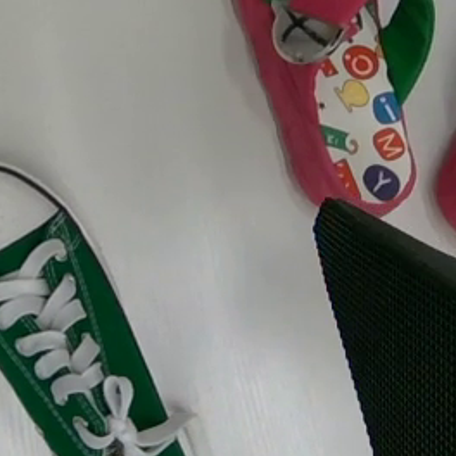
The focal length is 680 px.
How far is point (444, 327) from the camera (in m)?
0.095
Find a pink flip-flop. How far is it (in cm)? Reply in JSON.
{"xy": [313, 37], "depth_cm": 43.2}
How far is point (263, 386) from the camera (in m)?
0.447
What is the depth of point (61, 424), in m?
0.358
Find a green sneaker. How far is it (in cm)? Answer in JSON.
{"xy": [33, 291], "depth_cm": 37.7}
